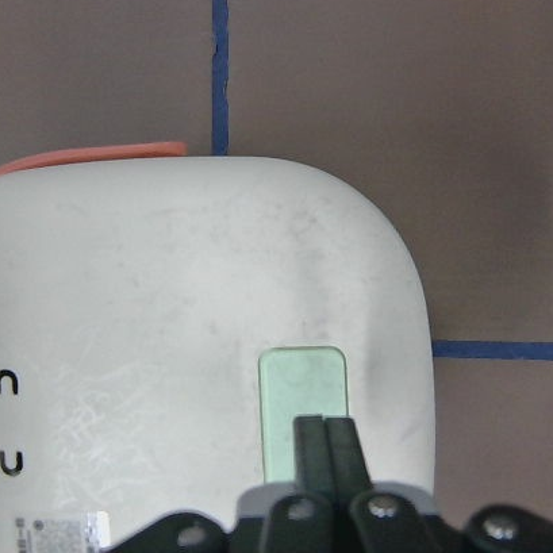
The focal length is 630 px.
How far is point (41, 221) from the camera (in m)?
0.197
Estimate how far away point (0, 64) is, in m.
0.399
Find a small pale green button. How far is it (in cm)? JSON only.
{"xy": [303, 380], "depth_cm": 18.6}
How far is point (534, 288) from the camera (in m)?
0.357
